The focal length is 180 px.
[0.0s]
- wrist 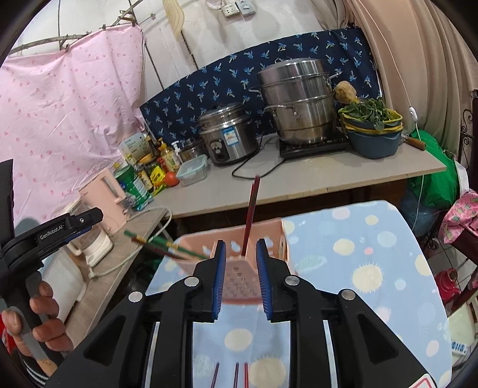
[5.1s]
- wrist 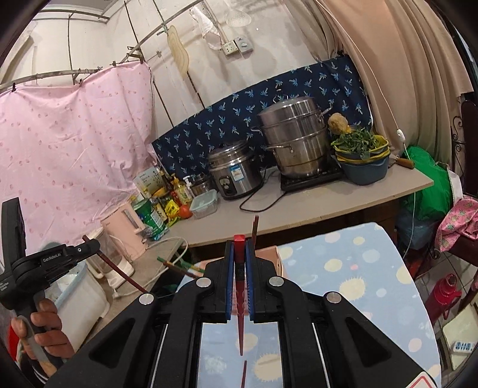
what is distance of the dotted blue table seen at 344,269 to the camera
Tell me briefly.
About 37.5 cm.
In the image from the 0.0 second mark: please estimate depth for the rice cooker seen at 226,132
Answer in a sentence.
I'd estimate 74.3 cm.
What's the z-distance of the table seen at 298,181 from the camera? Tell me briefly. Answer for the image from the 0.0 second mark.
About 54.4 cm from the camera.
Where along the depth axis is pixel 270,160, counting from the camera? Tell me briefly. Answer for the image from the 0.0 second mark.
Approximately 73.6 cm.
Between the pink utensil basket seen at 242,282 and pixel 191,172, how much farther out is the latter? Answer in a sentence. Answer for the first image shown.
Pixel 191,172 is 50.0 cm farther back.
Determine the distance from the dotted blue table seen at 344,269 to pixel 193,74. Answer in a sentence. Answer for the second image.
It's about 133.7 cm.
